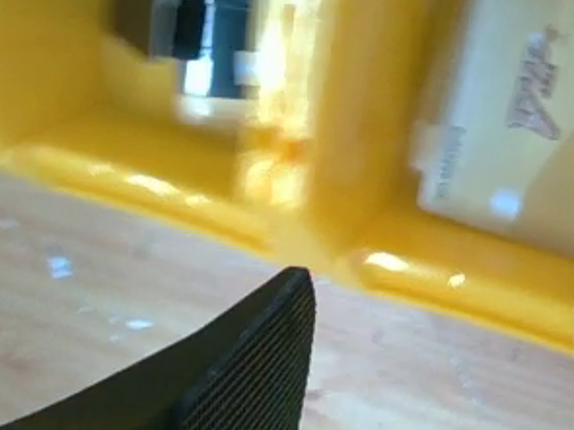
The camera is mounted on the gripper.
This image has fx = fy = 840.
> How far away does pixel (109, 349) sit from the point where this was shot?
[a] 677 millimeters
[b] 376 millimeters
[b] 376 millimeters
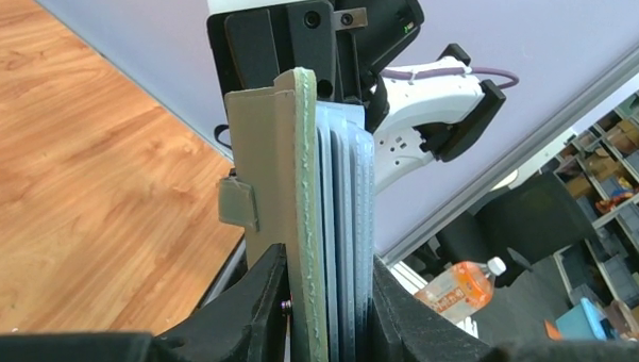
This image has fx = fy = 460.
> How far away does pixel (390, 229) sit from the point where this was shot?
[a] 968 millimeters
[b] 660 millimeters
[a] 968 millimeters
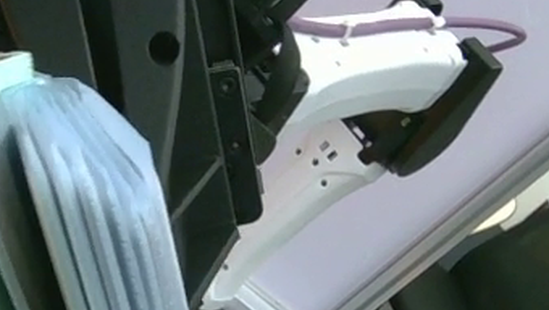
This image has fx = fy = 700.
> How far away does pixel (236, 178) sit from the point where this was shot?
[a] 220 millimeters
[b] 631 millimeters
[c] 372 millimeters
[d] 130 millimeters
[a] 220 millimeters
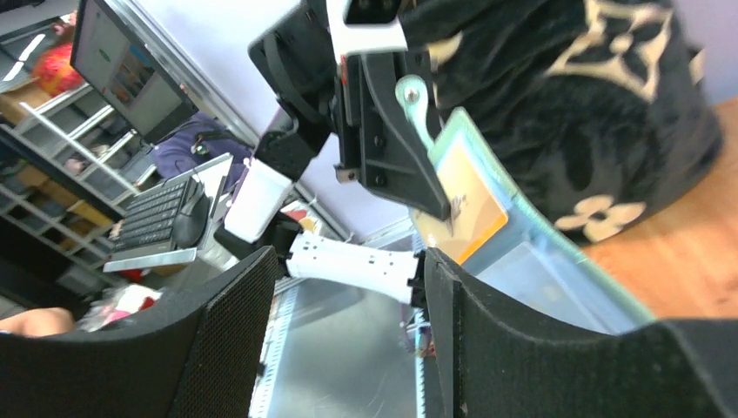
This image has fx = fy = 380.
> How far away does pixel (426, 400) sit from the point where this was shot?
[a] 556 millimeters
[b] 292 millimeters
[a] 556 millimeters
